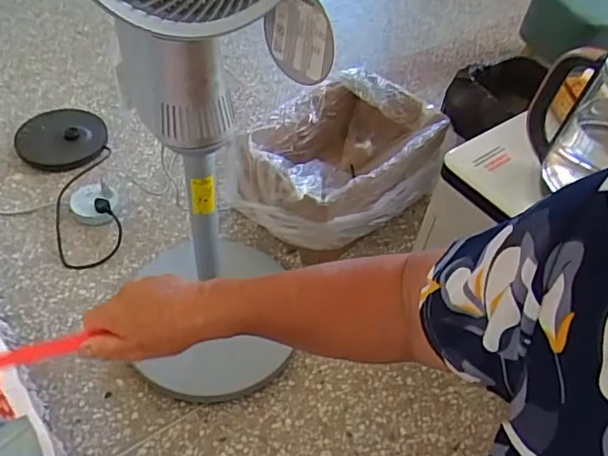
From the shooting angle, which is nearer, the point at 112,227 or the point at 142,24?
the point at 142,24

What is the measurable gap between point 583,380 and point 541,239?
0.238 ft

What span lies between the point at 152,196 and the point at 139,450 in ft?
1.847

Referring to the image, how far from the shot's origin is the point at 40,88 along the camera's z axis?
4.827 feet

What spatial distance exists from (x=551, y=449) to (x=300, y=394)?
711mm

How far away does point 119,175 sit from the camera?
4.146ft

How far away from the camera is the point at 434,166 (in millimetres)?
1120

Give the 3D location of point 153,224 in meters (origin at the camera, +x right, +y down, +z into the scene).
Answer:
(-0.325, -0.007, 1.189)

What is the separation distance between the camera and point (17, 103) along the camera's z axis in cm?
142.8

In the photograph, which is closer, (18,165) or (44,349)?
(44,349)

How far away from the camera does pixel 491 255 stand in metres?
0.339

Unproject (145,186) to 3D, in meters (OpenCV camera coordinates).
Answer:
(-0.357, -0.094, 1.247)

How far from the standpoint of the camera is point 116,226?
1174 mm

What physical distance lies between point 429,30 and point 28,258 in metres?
1.280

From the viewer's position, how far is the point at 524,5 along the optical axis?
1.742 m

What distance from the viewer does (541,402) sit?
0.297m

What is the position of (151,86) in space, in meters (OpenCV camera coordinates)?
(-0.198, -0.184, 0.717)

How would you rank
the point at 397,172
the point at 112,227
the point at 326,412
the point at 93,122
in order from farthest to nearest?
1. the point at 93,122
2. the point at 112,227
3. the point at 397,172
4. the point at 326,412

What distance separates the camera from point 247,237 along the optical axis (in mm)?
1187

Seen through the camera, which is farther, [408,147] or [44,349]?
[408,147]

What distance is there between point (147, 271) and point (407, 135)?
608mm

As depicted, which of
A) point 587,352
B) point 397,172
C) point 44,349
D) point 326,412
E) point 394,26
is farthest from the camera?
point 394,26

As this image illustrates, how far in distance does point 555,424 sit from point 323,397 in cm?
71.1
